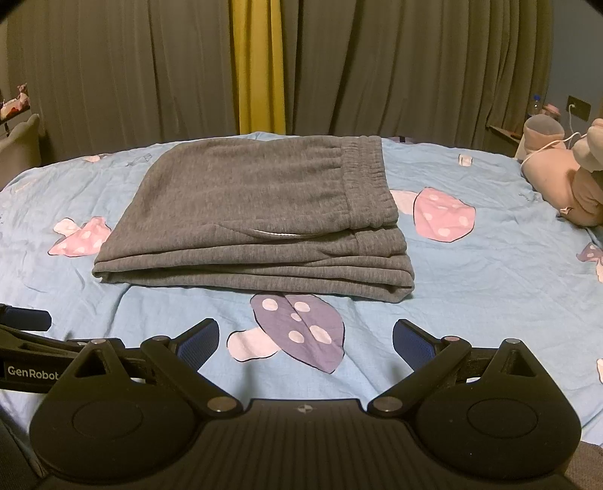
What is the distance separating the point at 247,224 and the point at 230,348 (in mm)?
108

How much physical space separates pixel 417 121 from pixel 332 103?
41.1 centimetres

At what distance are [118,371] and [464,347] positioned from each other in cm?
10.7

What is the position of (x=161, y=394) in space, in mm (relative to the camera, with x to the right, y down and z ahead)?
(-35, 33, 55)

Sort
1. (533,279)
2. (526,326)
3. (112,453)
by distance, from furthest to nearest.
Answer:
(533,279) > (526,326) > (112,453)

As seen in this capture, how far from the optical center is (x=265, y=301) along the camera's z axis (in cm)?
25.0

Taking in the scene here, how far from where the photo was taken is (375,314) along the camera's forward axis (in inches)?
9.51

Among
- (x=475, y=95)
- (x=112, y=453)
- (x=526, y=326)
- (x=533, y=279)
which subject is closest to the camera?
(x=112, y=453)

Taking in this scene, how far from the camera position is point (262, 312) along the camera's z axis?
0.790 feet

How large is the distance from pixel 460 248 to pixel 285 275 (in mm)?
221

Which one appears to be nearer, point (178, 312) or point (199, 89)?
point (178, 312)

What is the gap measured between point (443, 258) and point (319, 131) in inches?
42.16

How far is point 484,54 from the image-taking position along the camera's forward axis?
0.844 meters

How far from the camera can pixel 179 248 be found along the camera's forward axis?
0.242 meters

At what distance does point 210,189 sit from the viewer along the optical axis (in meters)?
0.323

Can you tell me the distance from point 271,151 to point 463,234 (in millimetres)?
276

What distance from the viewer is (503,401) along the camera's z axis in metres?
0.048

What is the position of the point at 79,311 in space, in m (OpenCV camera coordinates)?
(-0.237, 0.057, 0.220)

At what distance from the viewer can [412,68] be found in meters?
0.984

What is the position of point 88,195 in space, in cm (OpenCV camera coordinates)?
(-39.9, -11.2, 39.2)

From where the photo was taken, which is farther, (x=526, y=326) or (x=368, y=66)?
(x=368, y=66)

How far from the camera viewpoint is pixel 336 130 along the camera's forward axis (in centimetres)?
119.9

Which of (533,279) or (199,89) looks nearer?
(533,279)
